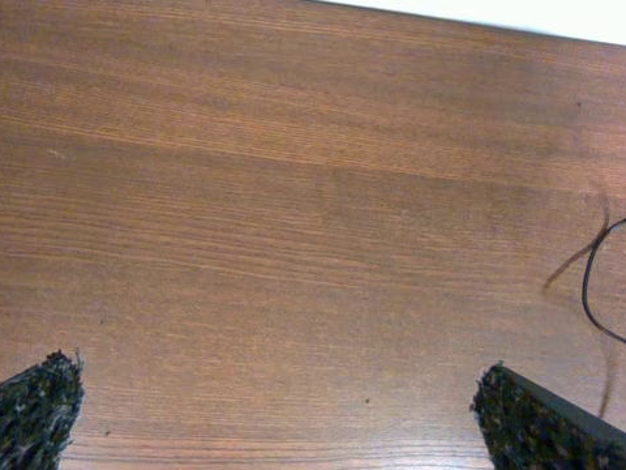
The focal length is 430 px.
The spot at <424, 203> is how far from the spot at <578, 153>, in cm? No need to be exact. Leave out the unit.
16
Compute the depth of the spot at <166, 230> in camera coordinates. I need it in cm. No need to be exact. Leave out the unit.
36
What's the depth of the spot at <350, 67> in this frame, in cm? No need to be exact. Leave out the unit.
39
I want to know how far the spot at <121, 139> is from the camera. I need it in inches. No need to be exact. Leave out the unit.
14
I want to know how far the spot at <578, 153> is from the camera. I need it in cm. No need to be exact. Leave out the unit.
42
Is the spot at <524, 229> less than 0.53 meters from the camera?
yes
